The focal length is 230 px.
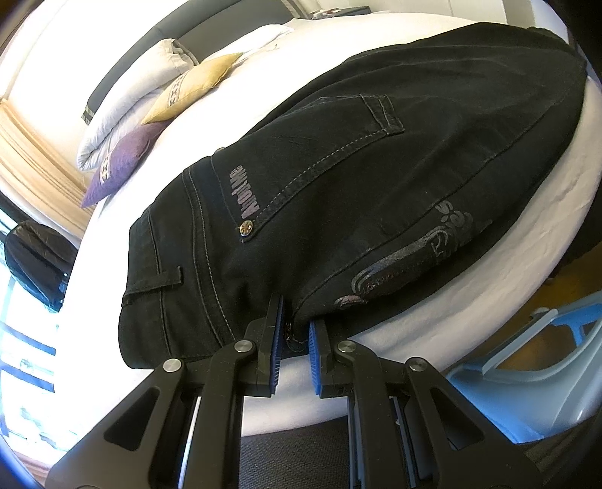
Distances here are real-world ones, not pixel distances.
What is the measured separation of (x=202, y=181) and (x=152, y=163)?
56.0cm

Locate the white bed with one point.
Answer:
[527,226]

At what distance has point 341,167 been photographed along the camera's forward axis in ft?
0.42

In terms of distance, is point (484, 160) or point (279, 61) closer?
point (484, 160)

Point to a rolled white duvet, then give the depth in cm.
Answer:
[132,102], 87.4 cm

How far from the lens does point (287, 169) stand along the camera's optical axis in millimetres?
140

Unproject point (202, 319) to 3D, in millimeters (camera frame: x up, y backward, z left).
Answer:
(-44, -125, 53)

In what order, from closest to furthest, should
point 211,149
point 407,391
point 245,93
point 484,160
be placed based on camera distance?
point 407,391 → point 484,160 → point 211,149 → point 245,93

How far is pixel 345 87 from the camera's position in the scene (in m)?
0.16

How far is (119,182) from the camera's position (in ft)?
2.01

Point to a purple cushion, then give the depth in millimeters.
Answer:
(120, 166), 575 millimeters

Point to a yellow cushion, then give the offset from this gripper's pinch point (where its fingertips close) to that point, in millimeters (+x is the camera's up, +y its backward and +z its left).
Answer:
(196, 88), offset (596, -510, 348)

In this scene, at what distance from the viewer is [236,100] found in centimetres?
49.6

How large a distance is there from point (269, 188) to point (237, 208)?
2.5cm

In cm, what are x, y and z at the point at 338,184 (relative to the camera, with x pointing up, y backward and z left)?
(3.5, -12.8, -2.6)

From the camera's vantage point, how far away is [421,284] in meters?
0.11

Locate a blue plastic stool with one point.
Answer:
[527,357]

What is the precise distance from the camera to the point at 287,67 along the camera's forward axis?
0.49 metres

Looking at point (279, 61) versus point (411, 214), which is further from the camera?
point (279, 61)

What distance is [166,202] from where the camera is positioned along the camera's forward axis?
17.7cm

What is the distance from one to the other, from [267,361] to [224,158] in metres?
0.15

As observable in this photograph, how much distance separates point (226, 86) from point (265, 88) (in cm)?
32.0
